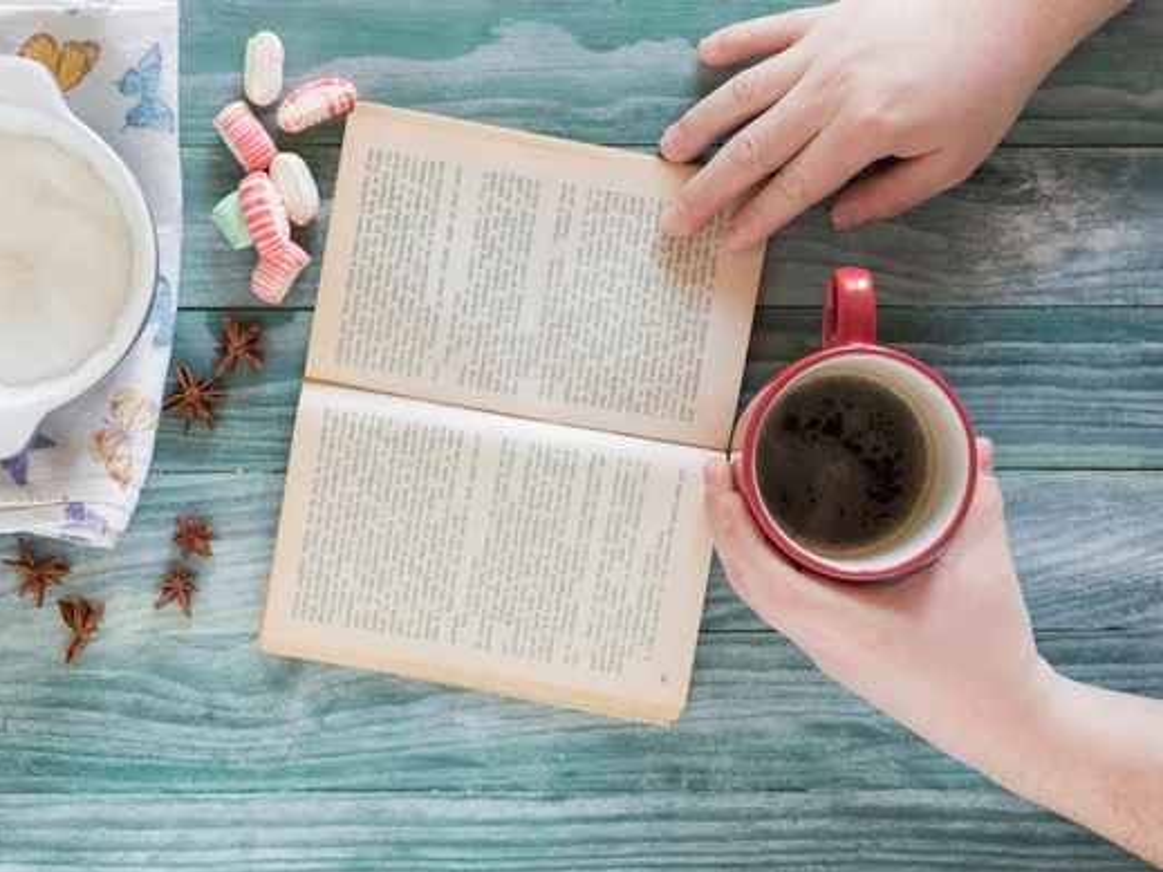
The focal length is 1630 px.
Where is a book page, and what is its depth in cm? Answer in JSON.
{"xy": [527, 283], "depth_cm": 67.6}
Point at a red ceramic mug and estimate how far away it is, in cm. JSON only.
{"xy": [908, 386], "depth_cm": 60.6}
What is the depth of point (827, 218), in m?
0.679
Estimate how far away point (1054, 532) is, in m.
0.690
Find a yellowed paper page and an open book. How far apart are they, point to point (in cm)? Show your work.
Yellowed paper page: at (489, 554), depth ~ 68.1 cm
Open book: at (507, 418), depth ~ 67.9 cm
Difference across the image ~ 5.7 cm
Depth difference = 68.1 - 67.9 = 0.2 cm
Distance = sqrt(difference across the image**2 + depth difference**2) = sqrt(5.7**2 + 0.2**2) = 5.7 cm
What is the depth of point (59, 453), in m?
0.658
